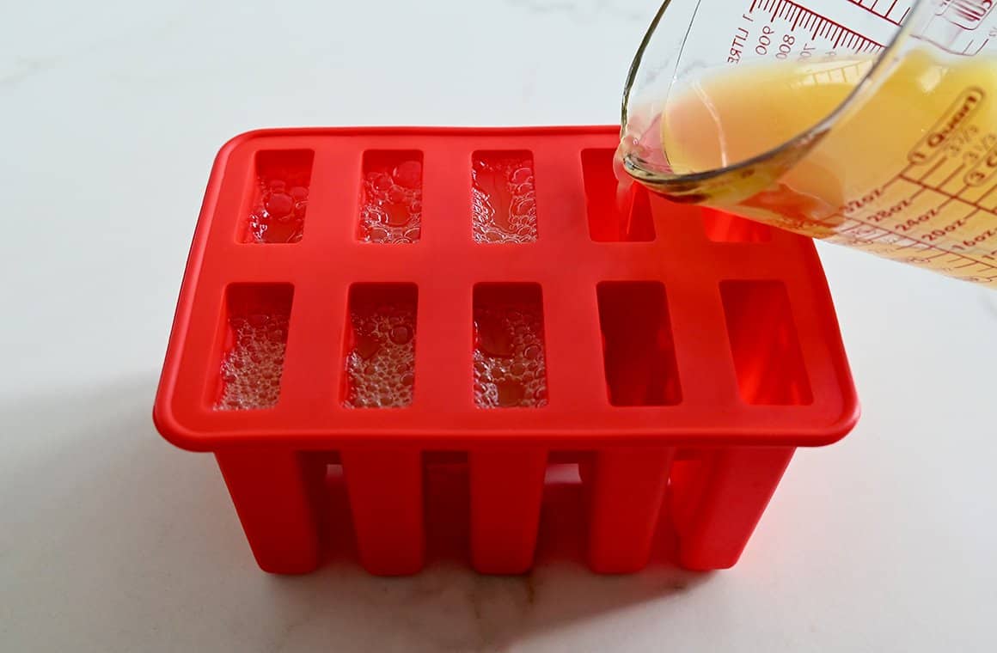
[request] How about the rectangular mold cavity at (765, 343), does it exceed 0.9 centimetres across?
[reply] Yes.
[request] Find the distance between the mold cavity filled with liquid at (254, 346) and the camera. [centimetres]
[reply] Roughly 48.7 centimetres.
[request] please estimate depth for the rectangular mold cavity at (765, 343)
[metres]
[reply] Roughly 0.499 metres.
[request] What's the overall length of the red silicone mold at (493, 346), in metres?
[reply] Roughly 0.225 metres.
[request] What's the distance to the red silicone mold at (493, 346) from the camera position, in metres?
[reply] Roughly 0.490 metres.
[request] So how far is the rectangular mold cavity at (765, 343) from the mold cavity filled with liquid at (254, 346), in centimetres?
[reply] Roughly 17.4 centimetres.
